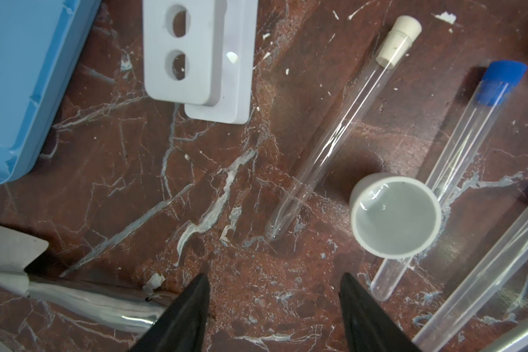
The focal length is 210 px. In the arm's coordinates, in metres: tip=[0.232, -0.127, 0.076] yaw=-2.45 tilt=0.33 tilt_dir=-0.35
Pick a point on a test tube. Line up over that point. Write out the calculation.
Test tube: at (505, 72)
Where the gripper would land: (288, 219)
Gap right in the image ≈ 0.118 m
Gap up in the image ≈ 0.094 m
Image right, in the arm's axes = (cos(yaw), sin(yaw)) = (cos(-2.45), sin(-2.45)) = (-0.770, -0.638)
Image up, in the arm's axes = (-sin(yaw), cos(yaw)) = (0.638, -0.770)
Move = gap right × image right + gap up × image up = 0.118 × (-0.770, -0.638) + 0.094 × (0.638, -0.770) = (-0.031, -0.148) m
New position = tip + move = (0.232, -0.127) + (-0.031, -0.148) = (0.201, -0.275) m
Distance to move = √((-0.031)² + (-0.148)²) = 0.151 m
Lined up already (within 0.02 m)? 0.151 ≥ 0.02, so no
